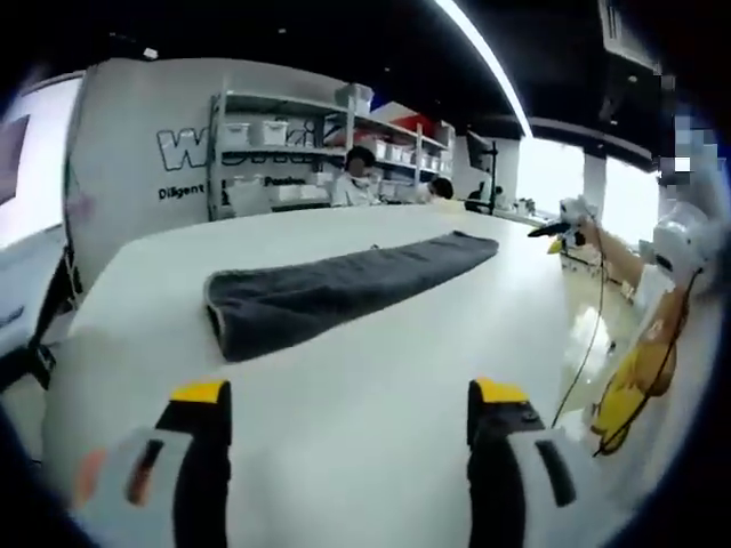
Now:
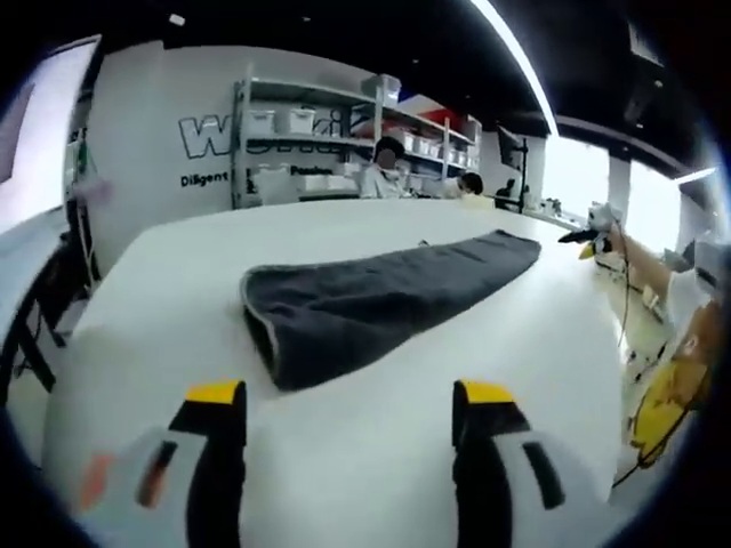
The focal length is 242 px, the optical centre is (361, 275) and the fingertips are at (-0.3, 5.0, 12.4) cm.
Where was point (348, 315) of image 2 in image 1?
[285, 306]
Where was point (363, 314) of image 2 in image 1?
[297, 305]
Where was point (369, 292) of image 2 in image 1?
[305, 288]
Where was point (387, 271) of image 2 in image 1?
[332, 271]
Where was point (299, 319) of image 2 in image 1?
[245, 309]
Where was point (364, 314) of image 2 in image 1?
[298, 305]
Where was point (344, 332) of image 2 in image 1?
[275, 319]
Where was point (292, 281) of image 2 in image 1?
[249, 282]
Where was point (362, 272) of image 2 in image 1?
[307, 273]
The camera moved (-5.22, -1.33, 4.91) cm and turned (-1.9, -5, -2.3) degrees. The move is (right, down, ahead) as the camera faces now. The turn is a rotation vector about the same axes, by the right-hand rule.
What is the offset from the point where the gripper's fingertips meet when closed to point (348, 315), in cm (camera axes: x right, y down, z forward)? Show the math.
In image 1: (285, 306)
Lens distortion: too large to triangulate
Estimated depth ≈ 21.4 cm
Right of the camera = (x - centre x) · depth / focal length = (348 - 361) · 21.4 / 242 = -1.1 cm
Down from the camera = (y - centre y) · depth / focal length = (315 - 275) · 21.4 / 242 = 3.5 cm
From the fingertips = (right, down, depth) - fingertips = (-1.1, 3.5, 21.4) - (-0.3, 5.0, 12.4) = (-0.8, -1.5, 9.0) cm
Between the fingers? no
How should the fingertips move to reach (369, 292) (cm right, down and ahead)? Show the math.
In image 1: (305, 288)
Lens distortion: small
Without the rotation = (305, 288) rotated by (1.9, 5, 2.3) degrees = (327, 278)
Shift in x = 327 - 369 = -42 px
Pixels from centre = 327 - 361 = -34 px
Depth = (focal length · move right - pixels from centre · move ahead) / shift = (242 · (-5.22) - (-34) · 4.91) / (-42) = (-1263.24 - (-166.94)) / (-42) = -1096.3 / (-42) = 26.1 cm
Right of the camera = (x - centre x) · depth / focal length = (369 - 361) · 26.1 / 242 = 0.9 cm
Down from the camera = (y - centre y) · depth / focal length = (292 - 275) · 26.1 / 242 = 1.8 cm
From the fingertips = (right, down, depth) - fingertips = (0.9, 1.8, 26.1) - (-0.3, 5.0, 12.4) = (1.2, -3.2, 13.7) cm
Between the fingers? no
